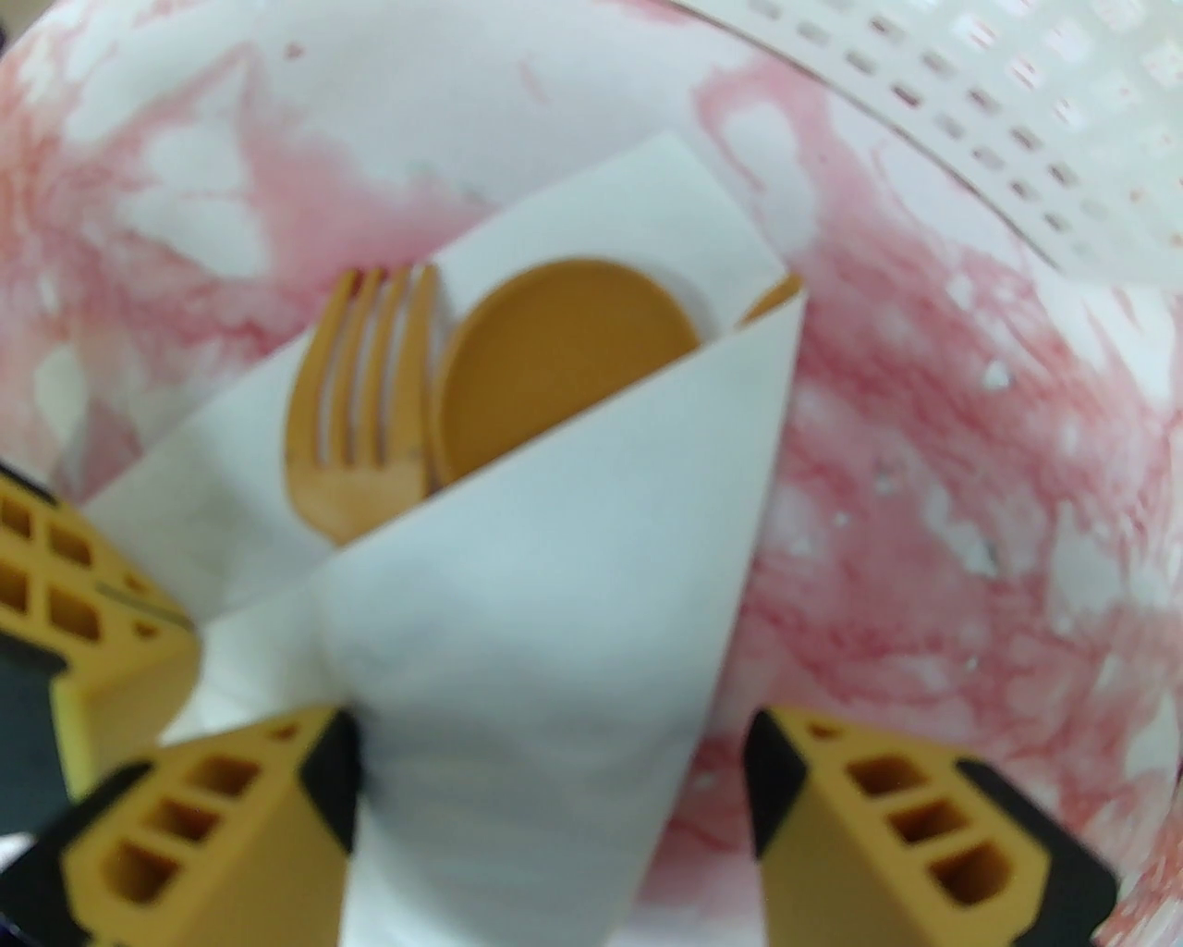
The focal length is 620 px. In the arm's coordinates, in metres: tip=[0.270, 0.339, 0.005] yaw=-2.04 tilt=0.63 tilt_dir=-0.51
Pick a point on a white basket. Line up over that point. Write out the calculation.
White basket: at (958, 87)
Spot straight below the gripper: (569, 752)
Offset right in the picture: about 0.068 m
Offset up in the picture: about 0.107 m
Picture right, in the arm's axes = (cos(yaw), sin(yaw)) = (cos(-2.04), sin(-2.04)) = (-0.452, -0.892)
Picture up, in the arm's axes = (-sin(yaw), cos(yaw)) = (0.892, -0.452)
Move = offset right * picture right + offset up * picture up = 0.068 * (-0.452, -0.892) + 0.107 * (0.892, -0.452) = (0.065, -0.109) m
Target = tip + move = (0.270, 0.339) + (0.065, -0.109) = (0.335, 0.230) m
Length of the move = sqrt(0.065^2 + (-0.109)^2) = 0.127 m
Lined up to begin with (within 0.02 m)? 0.127 >= 0.02, so no
